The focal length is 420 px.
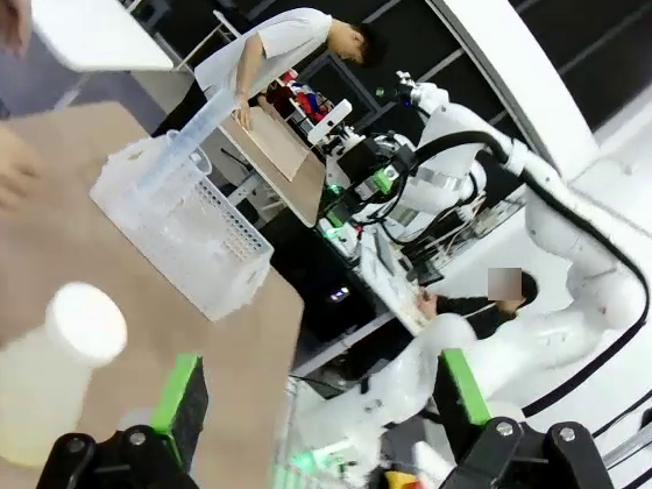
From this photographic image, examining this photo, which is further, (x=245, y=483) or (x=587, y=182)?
(x=587, y=182)

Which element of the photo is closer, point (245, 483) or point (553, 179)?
point (245, 483)

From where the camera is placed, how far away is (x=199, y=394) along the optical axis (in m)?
0.136

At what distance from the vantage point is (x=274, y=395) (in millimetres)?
610

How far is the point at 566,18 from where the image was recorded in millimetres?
3605

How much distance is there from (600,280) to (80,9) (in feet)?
4.505

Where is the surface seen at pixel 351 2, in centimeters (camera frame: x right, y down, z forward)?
(26.9, -257.3, 398.2)

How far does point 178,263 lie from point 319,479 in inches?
20.02

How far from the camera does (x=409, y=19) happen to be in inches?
157.07

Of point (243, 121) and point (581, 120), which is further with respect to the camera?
point (581, 120)

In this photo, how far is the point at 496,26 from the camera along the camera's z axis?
3.715 metres

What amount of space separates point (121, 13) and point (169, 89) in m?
2.785

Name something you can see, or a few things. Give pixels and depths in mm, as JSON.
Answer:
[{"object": "flask", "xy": [35, 382], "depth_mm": 218}]

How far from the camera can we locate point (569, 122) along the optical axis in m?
4.028

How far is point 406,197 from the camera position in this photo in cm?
67.0

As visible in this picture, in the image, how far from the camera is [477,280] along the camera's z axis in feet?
13.152

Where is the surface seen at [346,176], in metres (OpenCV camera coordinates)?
(0.030, -0.099, 0.608)

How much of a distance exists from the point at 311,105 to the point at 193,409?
3992mm
